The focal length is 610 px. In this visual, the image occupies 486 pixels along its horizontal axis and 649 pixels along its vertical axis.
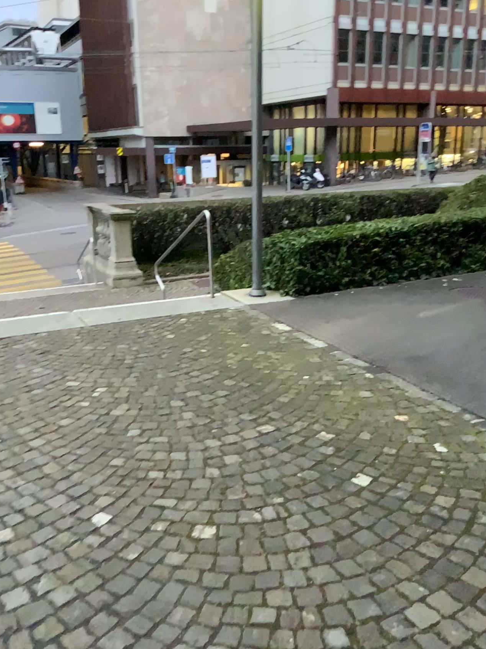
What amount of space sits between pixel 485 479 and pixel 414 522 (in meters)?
0.54

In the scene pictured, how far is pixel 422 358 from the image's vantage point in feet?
15.2

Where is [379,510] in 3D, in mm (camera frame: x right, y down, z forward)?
(594, 810, 2654)

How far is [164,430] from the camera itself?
3.49m

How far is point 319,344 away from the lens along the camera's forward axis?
4.99m

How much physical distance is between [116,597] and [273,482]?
0.98 m

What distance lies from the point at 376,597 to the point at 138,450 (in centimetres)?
154

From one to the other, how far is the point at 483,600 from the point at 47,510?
1800 millimetres

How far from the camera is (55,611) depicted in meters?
2.09

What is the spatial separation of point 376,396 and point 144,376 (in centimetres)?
163

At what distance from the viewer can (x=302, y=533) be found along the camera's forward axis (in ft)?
8.19

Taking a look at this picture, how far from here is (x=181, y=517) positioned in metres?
2.63

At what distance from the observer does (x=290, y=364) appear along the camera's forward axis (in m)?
4.56

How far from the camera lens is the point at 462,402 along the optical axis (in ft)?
12.6

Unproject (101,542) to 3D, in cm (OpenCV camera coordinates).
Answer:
(-57, 88, 247)

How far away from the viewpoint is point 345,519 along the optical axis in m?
2.59

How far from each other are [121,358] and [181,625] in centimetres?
288

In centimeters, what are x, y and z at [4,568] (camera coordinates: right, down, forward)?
(-91, 93, 232)
